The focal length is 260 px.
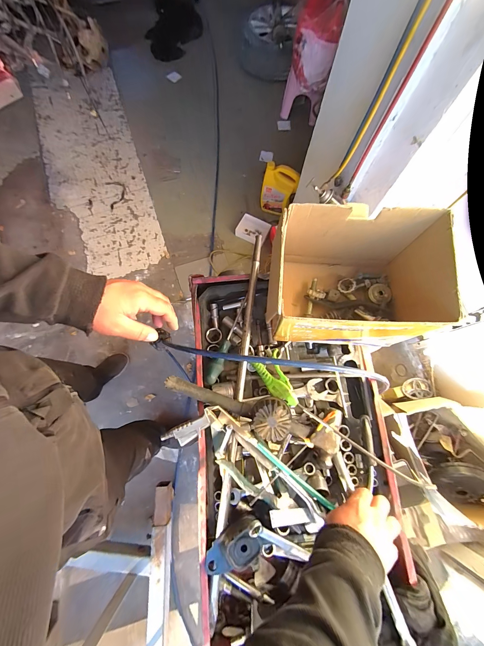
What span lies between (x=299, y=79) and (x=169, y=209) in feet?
3.528

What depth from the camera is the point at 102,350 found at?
133.4cm

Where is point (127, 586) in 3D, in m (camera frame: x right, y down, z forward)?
(-0.402, 0.921, 0.905)

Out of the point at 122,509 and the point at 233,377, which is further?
the point at 122,509

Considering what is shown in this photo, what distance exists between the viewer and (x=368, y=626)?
296mm

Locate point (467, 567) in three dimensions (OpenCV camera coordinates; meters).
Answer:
(0.848, 0.917, 0.971)

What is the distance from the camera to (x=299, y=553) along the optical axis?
0.474 m

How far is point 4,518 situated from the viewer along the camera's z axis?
0.644 feet

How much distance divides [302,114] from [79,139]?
148.3 centimetres

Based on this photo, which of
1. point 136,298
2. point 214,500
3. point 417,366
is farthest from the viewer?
point 417,366

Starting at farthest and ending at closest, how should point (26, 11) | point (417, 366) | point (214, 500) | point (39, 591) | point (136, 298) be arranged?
point (417, 366) → point (26, 11) → point (214, 500) → point (136, 298) → point (39, 591)

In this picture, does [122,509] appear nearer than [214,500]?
No

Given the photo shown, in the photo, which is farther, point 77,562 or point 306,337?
point 77,562

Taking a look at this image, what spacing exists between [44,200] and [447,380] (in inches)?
94.33

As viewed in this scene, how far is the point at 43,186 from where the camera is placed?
5.135ft

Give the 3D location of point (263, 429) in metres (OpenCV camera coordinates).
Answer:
(0.038, 0.191, 0.465)

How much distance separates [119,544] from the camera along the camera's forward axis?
3.419 ft

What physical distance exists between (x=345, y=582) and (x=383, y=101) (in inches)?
37.77

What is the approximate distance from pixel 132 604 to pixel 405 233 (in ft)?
5.397

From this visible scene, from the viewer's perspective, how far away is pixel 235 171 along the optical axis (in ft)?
5.485

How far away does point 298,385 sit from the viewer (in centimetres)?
55.1

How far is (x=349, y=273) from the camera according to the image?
1.931 feet

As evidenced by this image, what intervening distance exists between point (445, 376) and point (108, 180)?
2124 mm
